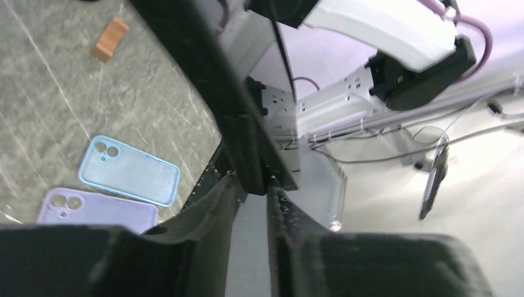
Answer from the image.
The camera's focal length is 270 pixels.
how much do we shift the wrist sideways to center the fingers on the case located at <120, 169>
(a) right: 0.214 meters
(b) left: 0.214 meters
b
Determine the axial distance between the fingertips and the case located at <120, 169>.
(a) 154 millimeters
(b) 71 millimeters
a
